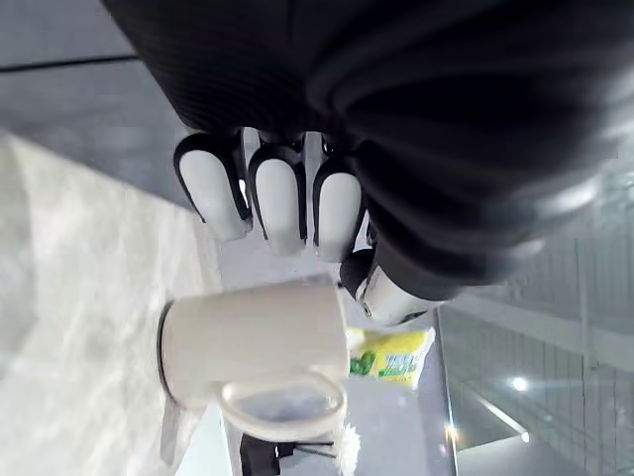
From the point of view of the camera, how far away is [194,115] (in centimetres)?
8.2

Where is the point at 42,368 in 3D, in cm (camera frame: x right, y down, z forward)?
(-8.5, 3.6, 9.0)

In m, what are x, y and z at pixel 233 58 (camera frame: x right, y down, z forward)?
(-0.018, -0.038, 0.061)

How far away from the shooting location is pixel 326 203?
0.100m

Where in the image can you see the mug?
(252, 341)

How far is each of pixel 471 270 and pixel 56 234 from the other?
13.0cm

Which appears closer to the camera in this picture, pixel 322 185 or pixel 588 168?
pixel 588 168

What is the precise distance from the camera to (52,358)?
0.313ft

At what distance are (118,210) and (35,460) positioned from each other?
0.104m

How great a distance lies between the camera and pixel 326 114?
71 millimetres

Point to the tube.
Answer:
(391,356)

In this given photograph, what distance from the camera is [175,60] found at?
0.062 m

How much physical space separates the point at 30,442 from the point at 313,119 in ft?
0.385

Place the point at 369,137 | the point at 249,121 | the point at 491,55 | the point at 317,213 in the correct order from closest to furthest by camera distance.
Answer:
the point at 491,55 → the point at 369,137 → the point at 249,121 → the point at 317,213

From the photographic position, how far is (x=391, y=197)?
0.063 m

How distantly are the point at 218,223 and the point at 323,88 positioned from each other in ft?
0.230

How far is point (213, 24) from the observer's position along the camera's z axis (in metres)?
0.053

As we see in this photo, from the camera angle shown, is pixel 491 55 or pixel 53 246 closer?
pixel 491 55

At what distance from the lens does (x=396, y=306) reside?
3.64 inches
